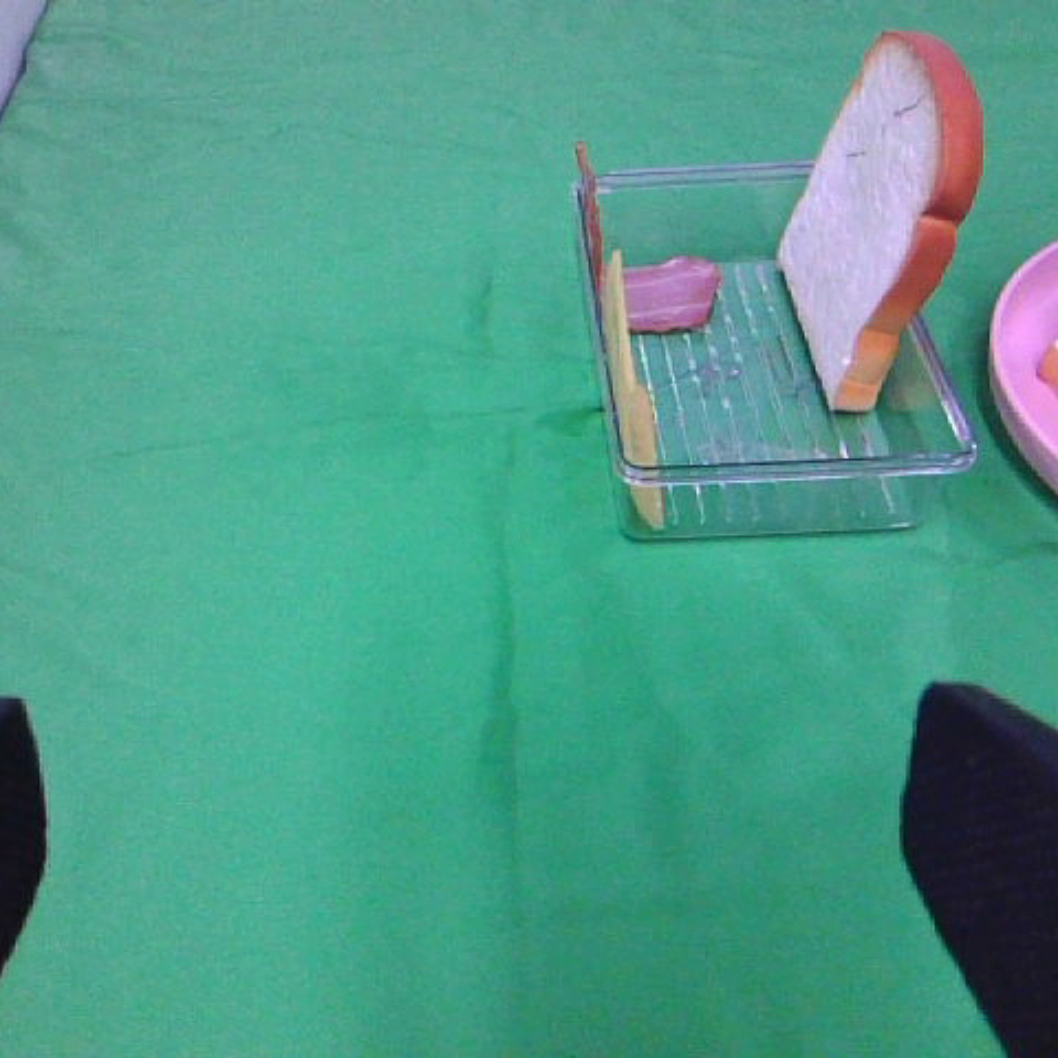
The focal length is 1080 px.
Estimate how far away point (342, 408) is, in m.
0.491
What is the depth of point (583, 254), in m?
0.498
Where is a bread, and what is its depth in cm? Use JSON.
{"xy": [869, 232], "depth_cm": 44.6}
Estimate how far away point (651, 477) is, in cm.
40.3
